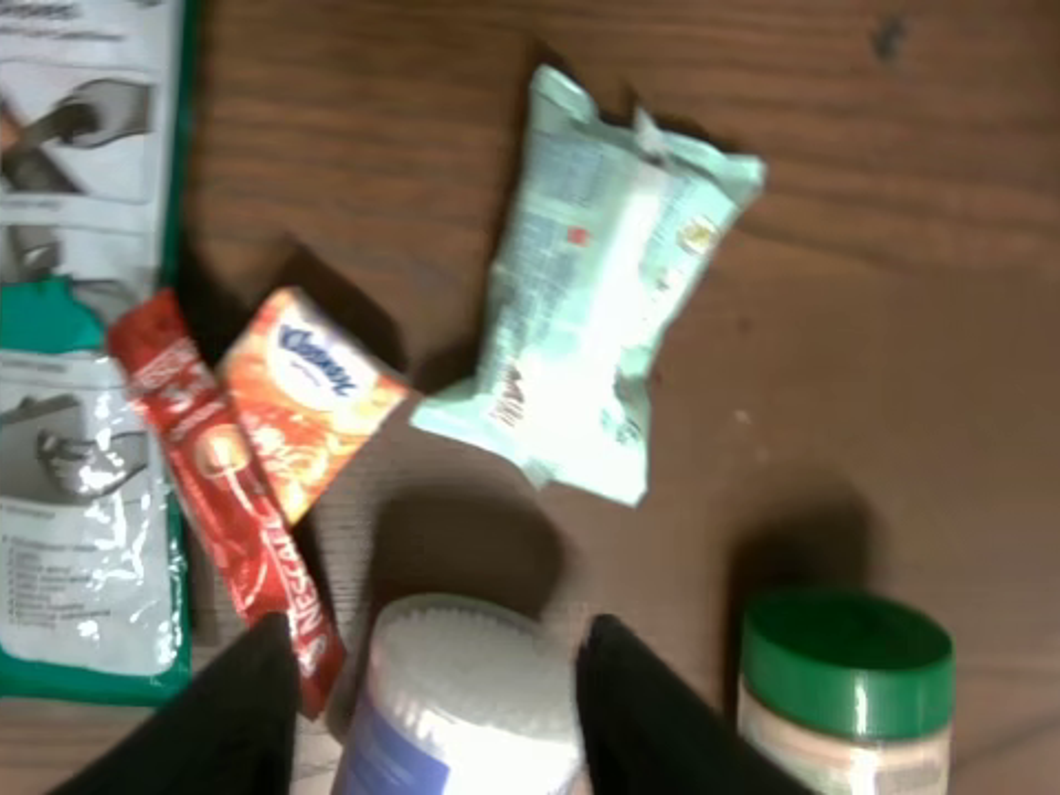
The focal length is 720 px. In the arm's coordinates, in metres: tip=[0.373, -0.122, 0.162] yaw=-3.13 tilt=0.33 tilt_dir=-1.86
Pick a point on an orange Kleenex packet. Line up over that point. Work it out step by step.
Orange Kleenex packet: pixel (316, 394)
Where the gripper would land: (381, 424)
Error right in the image ≈ -0.021 m
Error up in the image ≈ 0.015 m
Image right, in the arm's axes = (cos(yaw), sin(yaw)) = (cos(-3.13), sin(-3.13)) = (-1.000, -0.012)
Image up, in the arm's axes = (-sin(yaw), cos(yaw)) = (0.012, -1.000)
Move = error right * image right + error up * image up = -0.021 * (-1.000, -0.012) + 0.015 * (0.012, -1.000) = (0.021, -0.015) m
New position = tip + move = (0.373, -0.122) + (0.021, -0.015) = (0.394, -0.137) m
Distance to move = sqrt(0.021^2 + (-0.015)^2) = 0.026 m
Lined up before the move (within 0.02 m)? 0.026 >= 0.02, so no
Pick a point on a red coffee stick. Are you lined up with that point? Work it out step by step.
Red coffee stick: pixel (177, 398)
Where the gripper would land: (381, 424)
Error right in the image ≈ -0.061 m
Error up in the image ≈ 0.017 m
Image right, in the arm's axes = (cos(yaw), sin(yaw)) = (cos(-3.13), sin(-3.13)) = (-1.000, -0.012)
Image up, in the arm's axes = (-sin(yaw), cos(yaw)) = (0.012, -1.000)
Move = error right * image right + error up * image up = -0.061 * (-1.000, -0.012) + 0.017 * (0.012, -1.000) = (0.061, -0.016) m
New position = tip + move = (0.373, -0.122) + (0.061, -0.016) = (0.434, -0.138) m
Distance to move = sqrt(0.061^2 + (-0.016)^2) = 0.063 m
Lined up (within 0.02 m)? 0.063 >= 0.02, so no
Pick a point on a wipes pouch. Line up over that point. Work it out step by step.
Wipes pouch: pixel (634, 195)
Where the gripper would land: (381, 424)
Error right in the image ≈ 0.079 m
Error up in the image ≈ 0.078 m
Image right, in the arm's axes = (cos(yaw), sin(yaw)) = (cos(-3.13), sin(-3.13)) = (-1.000, -0.012)
Image up, in the arm's axes = (-sin(yaw), cos(yaw)) = (0.012, -1.000)
Move = error right * image right + error up * image up = 0.079 * (-1.000, -0.012) + 0.078 * (0.012, -1.000) = (-0.078, -0.079) m
New position = tip + move = (0.373, -0.122) + (-0.078, -0.079) = (0.295, -0.201) m
Distance to move = sqrt((-0.078)^2 + (-0.079)^2) = 0.111 m
Lined up before the move (within 0.02 m)? 0.111 >= 0.02, so no
